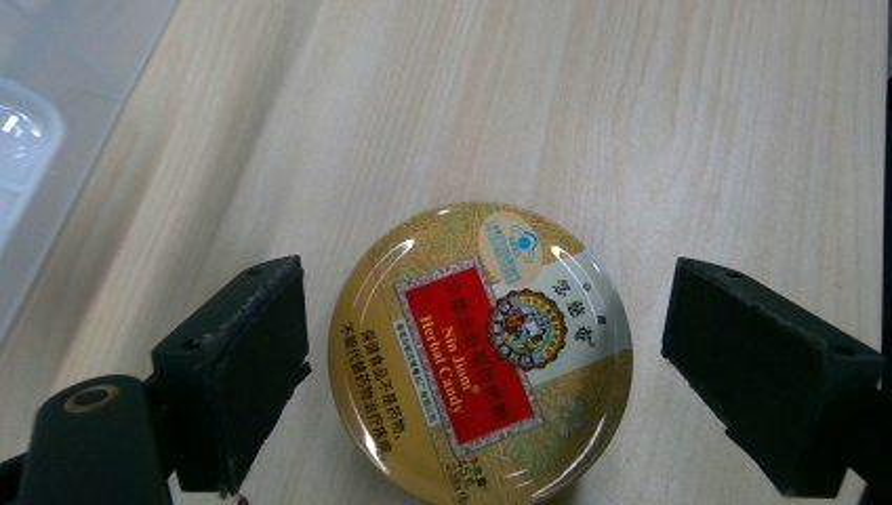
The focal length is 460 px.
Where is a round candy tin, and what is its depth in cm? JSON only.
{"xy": [480, 341], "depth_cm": 10.5}
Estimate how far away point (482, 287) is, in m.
0.108
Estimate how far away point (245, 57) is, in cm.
15.1
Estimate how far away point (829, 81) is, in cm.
15.0
